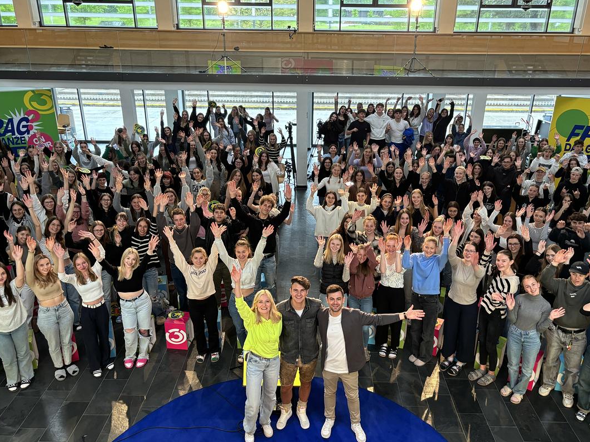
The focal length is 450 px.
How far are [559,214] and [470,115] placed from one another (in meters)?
8.45

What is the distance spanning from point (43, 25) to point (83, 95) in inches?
105

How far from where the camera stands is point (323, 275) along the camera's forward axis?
5.48 metres

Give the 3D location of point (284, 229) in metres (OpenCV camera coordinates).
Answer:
(-0.23, 0.20, 10.11)

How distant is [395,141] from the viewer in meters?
10.9

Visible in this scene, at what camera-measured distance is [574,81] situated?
11.7 m

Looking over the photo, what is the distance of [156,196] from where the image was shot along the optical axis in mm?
6582

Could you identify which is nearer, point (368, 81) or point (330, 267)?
point (330, 267)

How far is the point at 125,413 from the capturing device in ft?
16.2

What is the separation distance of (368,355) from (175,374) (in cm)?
244

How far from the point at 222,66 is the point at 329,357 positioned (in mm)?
9796

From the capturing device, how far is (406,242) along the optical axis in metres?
5.42

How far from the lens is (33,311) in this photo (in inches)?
239

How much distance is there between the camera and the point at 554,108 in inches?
482

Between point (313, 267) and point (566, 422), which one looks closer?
point (566, 422)

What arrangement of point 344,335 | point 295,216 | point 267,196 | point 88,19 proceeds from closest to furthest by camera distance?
point 344,335
point 267,196
point 295,216
point 88,19

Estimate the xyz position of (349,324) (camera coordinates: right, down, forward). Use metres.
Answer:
(0.52, 0.99, 4.28)

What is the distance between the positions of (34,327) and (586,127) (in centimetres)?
1289

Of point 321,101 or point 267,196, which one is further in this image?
point 321,101

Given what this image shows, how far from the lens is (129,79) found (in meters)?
12.0

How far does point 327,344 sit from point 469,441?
1840 millimetres

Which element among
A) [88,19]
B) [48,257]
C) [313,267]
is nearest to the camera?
[48,257]

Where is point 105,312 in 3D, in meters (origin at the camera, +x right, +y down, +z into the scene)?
(-2.24, 1.08, 5.36)
